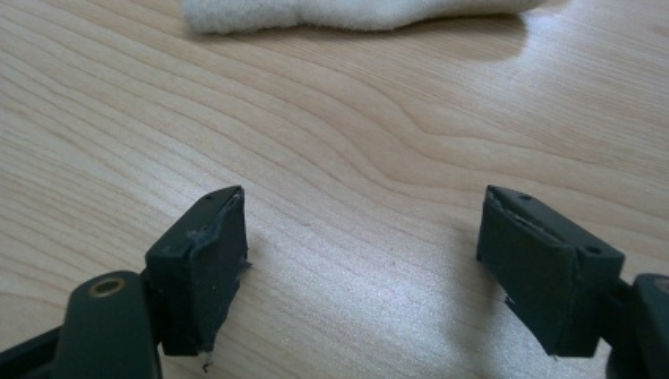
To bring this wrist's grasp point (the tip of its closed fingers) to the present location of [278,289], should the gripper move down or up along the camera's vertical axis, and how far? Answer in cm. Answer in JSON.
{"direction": "down", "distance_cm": 2.3}

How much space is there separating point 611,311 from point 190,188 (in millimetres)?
117

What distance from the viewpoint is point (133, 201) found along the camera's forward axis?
11.5 cm

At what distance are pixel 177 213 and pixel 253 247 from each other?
2.9cm

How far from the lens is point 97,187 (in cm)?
11.8

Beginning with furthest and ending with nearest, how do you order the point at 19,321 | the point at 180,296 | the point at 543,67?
the point at 543,67, the point at 19,321, the point at 180,296

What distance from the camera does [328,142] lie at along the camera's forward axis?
5.03 inches

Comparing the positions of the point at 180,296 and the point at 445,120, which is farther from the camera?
the point at 445,120

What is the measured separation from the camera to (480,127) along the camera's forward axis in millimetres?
133

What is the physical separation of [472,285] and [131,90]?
14.7 centimetres

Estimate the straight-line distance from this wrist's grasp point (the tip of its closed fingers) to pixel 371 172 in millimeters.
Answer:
16

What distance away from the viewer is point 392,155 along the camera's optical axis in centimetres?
12.6

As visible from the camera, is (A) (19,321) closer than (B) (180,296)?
No

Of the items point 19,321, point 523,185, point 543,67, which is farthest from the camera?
point 543,67

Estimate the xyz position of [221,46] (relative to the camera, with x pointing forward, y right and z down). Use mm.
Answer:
(153, -50, -64)

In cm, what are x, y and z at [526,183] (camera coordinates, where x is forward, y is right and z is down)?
(12.2, 6.8, -0.2)

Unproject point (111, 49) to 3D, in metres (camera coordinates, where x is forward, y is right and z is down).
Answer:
(0.152, -0.099, -0.062)

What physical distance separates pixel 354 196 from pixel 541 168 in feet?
0.230

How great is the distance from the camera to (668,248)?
0.366 ft

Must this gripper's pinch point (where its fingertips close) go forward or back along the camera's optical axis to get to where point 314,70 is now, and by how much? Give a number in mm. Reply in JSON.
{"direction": "forward", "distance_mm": 34}

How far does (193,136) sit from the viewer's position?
0.128 meters

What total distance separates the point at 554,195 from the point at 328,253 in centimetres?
8.2

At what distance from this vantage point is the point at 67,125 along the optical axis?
13.1 centimetres

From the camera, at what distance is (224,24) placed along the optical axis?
0.153m

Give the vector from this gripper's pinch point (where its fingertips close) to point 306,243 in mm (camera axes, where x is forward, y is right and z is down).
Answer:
(-4, -17, 11)

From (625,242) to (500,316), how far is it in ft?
0.173

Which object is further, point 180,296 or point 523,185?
point 523,185
